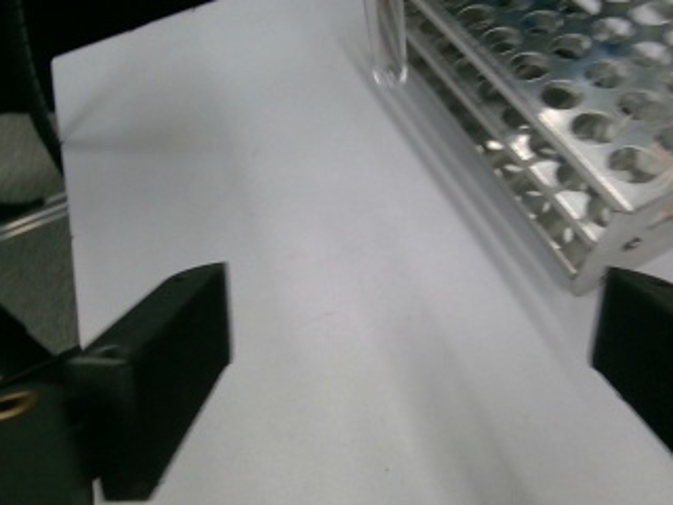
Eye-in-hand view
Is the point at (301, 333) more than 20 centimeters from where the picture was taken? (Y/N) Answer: Y
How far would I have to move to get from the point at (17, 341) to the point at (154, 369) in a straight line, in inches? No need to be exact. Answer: 21 inches
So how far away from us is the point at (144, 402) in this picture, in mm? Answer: 66 millimeters
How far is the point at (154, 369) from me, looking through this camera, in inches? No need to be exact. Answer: 3 inches
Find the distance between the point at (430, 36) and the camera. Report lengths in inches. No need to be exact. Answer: 10 inches
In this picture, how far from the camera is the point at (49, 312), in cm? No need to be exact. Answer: 108 centimeters
